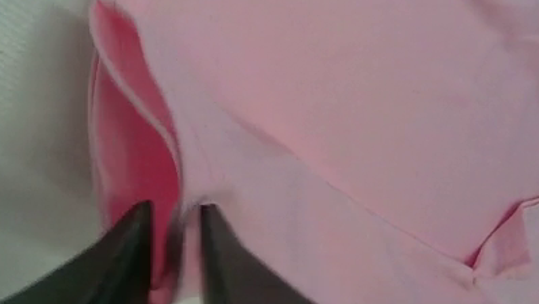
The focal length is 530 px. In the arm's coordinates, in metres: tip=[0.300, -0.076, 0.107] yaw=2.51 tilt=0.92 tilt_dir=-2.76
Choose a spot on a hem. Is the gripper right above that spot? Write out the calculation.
Hem: pixel (129, 111)
Going straight down, the gripper lands at: (93, 177)
Error right in the picture ~ 0.012 m
Error up in the picture ~ 0.024 m
Picture right, in the arm's axes = (cos(yaw), sin(yaw)) = (cos(2.51), sin(2.51)) = (-0.807, 0.590)
Picture up, in the arm's axes = (-sin(yaw), cos(yaw)) = (-0.590, -0.807)
Move = error right * picture right + error up * picture up = 0.012 * (-0.807, 0.590) + 0.024 * (-0.590, -0.807) = (-0.024, -0.012) m
Goal = tip + move = (0.300, -0.076) + (-0.024, -0.012) = (0.276, -0.088) m
Distance to move = sqrt((-0.024)**2 + (-0.012)**2) = 0.027 m
Lined up (within 0.02 m)? 0.027 >= 0.02, so no
